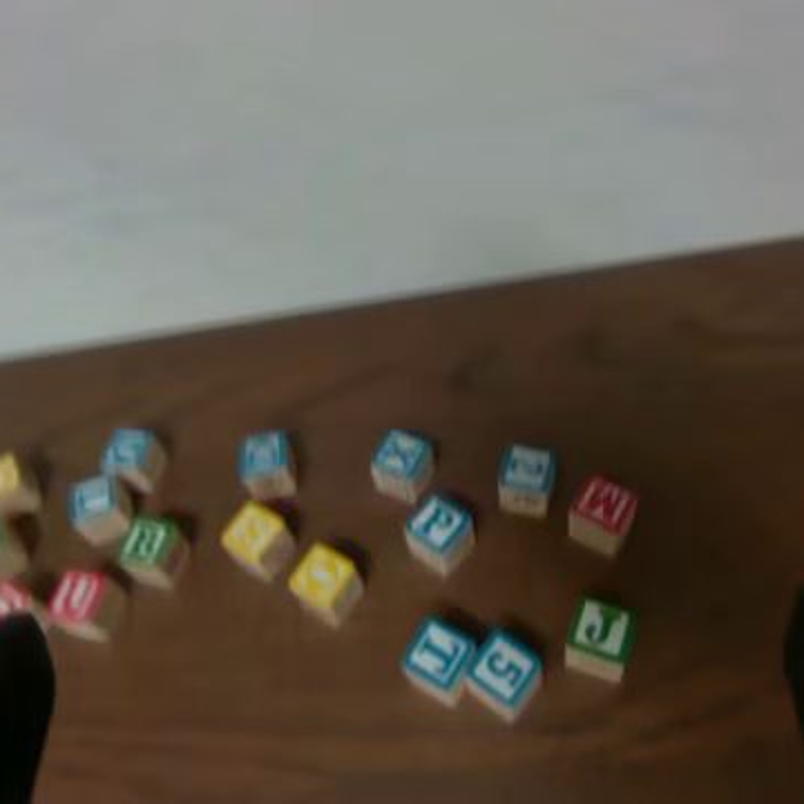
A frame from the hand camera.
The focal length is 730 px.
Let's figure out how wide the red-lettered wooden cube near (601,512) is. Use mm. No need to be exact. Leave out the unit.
32

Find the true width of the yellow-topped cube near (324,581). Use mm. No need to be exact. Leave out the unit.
38

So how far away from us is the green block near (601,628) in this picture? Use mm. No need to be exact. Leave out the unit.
376

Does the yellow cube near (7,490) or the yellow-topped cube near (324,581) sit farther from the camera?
yellow cube

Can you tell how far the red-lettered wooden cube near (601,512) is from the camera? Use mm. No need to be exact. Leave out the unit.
415

